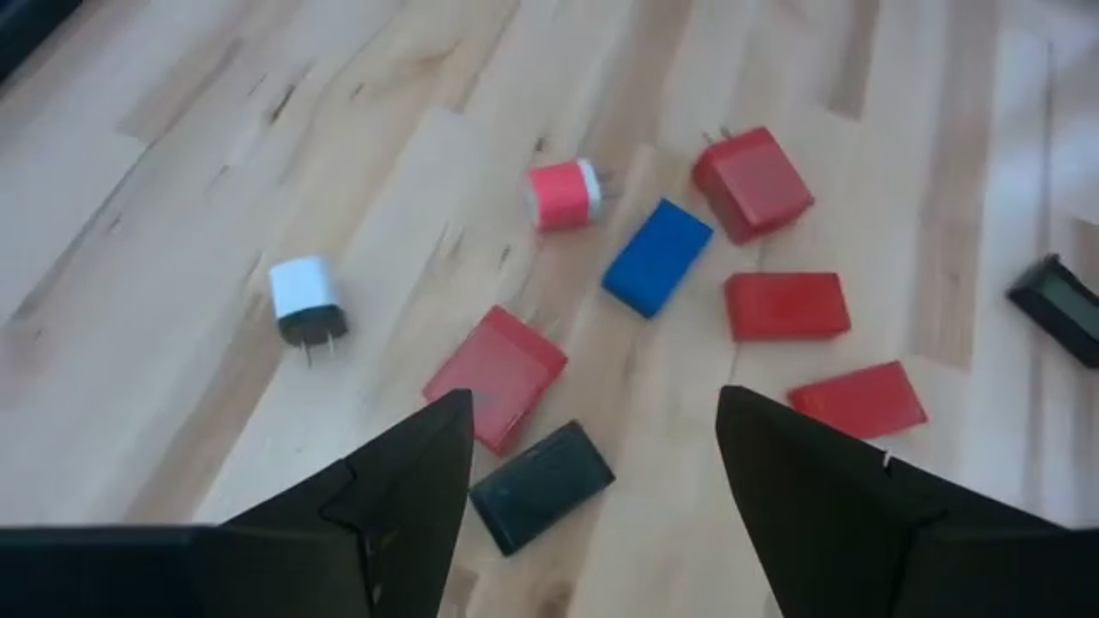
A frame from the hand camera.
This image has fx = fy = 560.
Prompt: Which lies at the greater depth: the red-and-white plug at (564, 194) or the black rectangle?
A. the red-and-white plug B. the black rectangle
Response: A.

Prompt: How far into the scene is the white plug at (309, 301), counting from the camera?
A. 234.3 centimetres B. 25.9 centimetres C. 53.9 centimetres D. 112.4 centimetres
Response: B.

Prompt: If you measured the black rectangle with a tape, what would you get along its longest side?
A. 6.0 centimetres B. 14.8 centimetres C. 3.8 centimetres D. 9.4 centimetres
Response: A.

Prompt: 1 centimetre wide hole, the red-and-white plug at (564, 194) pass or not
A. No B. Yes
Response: A.

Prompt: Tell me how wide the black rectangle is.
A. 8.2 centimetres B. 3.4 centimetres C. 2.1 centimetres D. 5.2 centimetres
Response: B.

